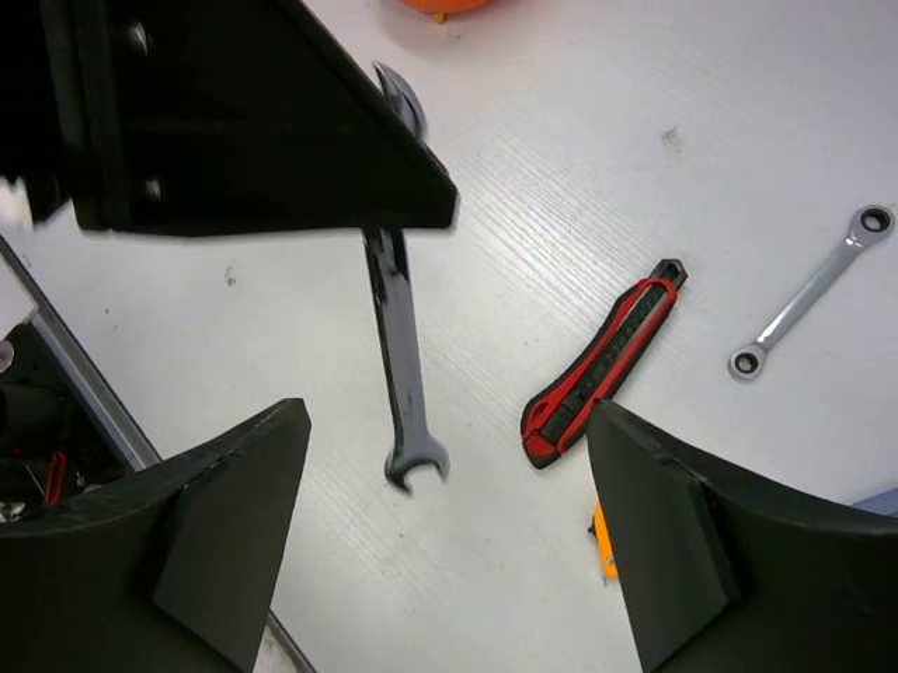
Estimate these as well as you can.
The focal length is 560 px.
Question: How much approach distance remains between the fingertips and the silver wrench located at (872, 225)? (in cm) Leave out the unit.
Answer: 20

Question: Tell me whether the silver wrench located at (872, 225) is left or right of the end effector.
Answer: right

